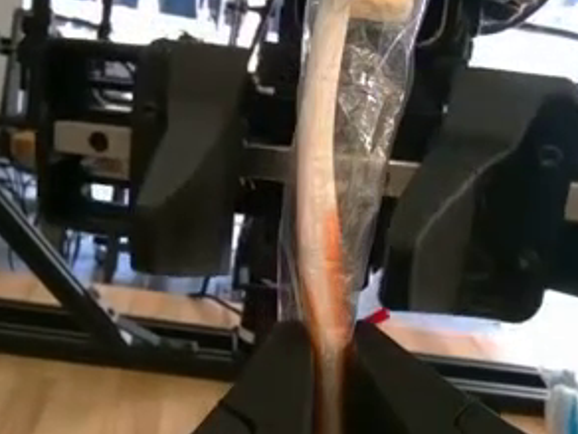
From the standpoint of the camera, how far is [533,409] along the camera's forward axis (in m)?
0.604

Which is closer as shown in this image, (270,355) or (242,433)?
(242,433)

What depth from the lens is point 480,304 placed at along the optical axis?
0.160 m

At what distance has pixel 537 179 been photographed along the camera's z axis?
0.154 m

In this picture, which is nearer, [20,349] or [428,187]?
[428,187]

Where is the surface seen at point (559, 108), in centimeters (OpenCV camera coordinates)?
(6.2, -2.5, 15.1)

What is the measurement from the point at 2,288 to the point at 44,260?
15.0 cm

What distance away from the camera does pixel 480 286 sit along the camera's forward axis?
15.9cm

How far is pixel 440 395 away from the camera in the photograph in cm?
7.7

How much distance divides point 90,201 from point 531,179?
0.393 ft

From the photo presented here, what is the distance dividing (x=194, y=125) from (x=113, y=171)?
0.047 meters

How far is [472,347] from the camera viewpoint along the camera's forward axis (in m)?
0.702

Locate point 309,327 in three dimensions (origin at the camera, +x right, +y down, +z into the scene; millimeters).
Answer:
(3, 17, 100)

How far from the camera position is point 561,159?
0.155m

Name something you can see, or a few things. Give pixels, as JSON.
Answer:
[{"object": "wrapped toothbrush", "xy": [335, 193]}]

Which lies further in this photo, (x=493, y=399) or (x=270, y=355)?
(x=493, y=399)

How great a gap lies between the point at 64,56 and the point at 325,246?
123 millimetres

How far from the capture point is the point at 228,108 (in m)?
0.150
